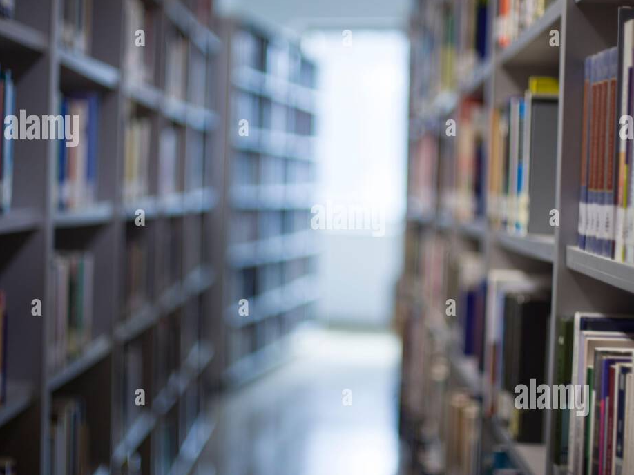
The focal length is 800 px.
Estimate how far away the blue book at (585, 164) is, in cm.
122.4
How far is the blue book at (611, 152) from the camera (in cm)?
110.1
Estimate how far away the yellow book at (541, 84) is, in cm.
163.5
